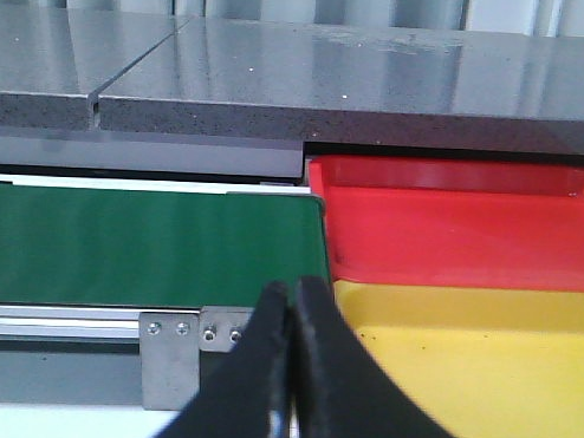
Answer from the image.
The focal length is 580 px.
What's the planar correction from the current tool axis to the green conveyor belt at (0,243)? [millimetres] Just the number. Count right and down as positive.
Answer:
-191, 109
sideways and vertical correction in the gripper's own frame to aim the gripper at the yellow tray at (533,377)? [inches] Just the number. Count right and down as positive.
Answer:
6.1, 7.6
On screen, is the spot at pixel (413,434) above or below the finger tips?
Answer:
below
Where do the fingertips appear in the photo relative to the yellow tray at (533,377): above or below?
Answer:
above
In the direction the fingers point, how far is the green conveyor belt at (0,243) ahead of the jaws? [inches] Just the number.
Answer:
9.4
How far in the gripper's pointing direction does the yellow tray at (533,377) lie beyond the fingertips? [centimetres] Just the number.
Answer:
21.3
